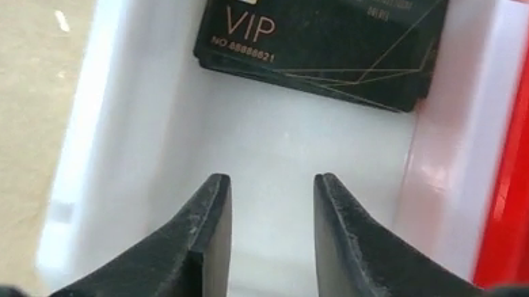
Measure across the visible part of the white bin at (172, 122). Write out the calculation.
True size ~ 12.1 cm
Edges: (87, 53), (499, 149)
Size in pixels = sqrt((499 - 87)**2 + (149 - 53)**2) = 423 px
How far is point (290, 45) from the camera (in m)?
0.23
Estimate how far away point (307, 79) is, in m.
0.23
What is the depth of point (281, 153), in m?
0.24
